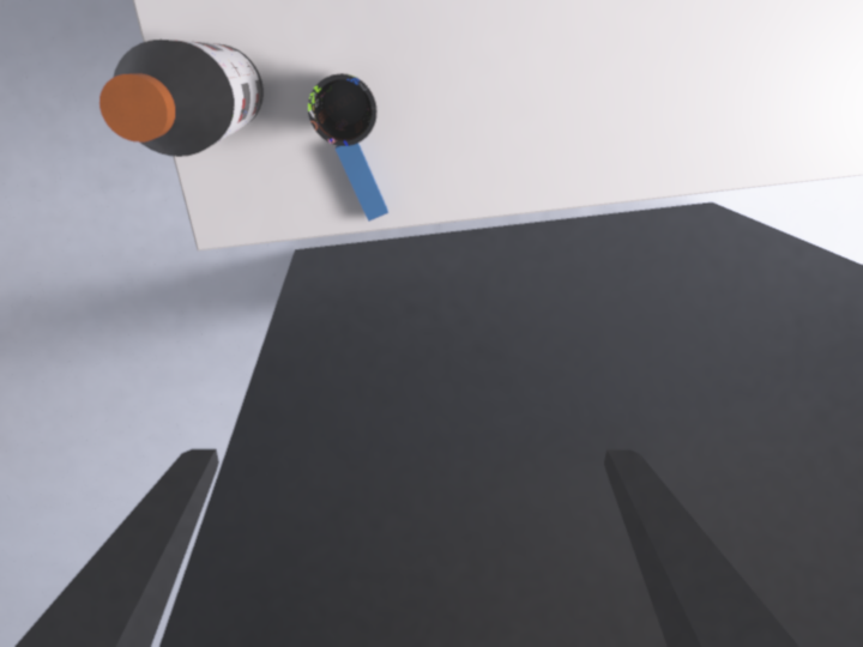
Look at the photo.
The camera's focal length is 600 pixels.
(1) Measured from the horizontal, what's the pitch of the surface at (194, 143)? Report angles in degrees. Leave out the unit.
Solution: 66
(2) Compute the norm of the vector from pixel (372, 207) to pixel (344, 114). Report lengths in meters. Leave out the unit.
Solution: 0.08
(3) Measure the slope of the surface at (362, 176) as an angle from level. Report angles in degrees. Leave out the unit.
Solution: 0
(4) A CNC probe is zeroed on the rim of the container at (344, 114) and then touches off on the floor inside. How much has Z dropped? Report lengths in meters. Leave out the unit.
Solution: 0.07
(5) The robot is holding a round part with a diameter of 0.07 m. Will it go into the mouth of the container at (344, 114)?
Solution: no
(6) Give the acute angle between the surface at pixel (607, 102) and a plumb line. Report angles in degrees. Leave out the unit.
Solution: 90
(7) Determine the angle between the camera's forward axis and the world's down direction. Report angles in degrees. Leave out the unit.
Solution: 25
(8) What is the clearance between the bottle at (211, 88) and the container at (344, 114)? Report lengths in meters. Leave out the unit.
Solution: 0.04
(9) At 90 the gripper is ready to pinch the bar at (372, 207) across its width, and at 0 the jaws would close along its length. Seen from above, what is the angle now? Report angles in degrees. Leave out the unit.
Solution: 67
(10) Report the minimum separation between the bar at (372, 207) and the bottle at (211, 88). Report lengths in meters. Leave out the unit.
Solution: 0.06
